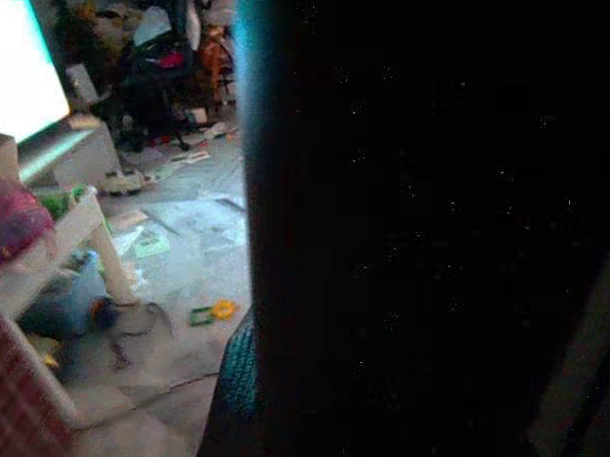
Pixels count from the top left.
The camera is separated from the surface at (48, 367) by 1021 mm.
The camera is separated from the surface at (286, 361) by 61 mm.
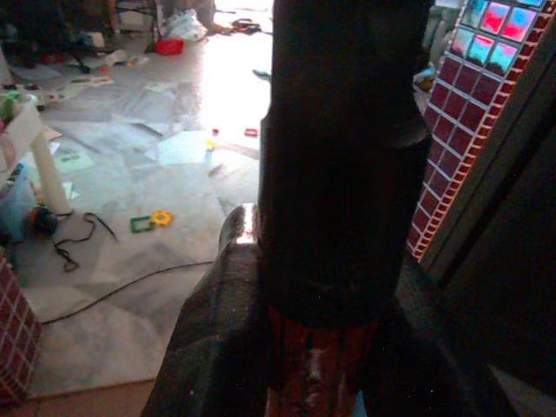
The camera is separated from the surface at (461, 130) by 671 mm.
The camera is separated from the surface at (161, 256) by 1106 mm.
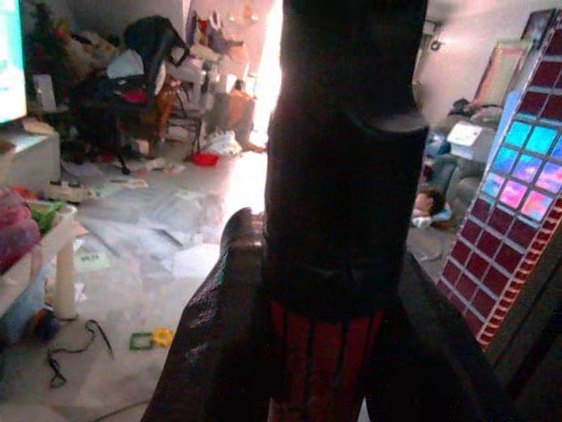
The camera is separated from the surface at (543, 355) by 673 mm.
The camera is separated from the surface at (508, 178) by 656 mm.
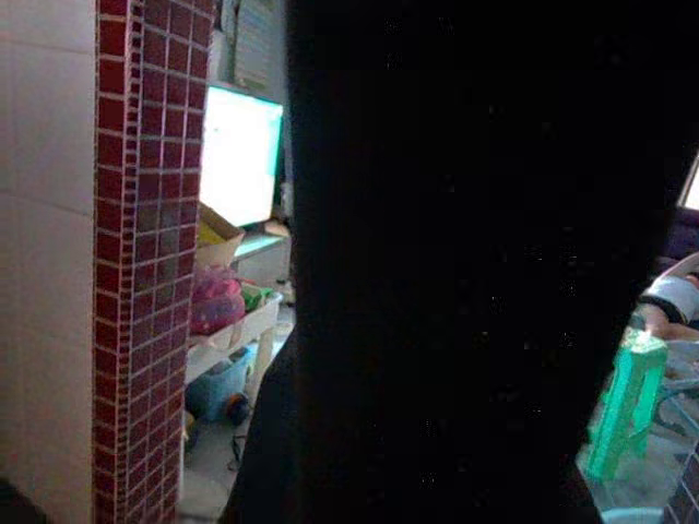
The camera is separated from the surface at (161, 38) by 657 mm.
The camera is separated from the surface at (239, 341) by 1155 mm.
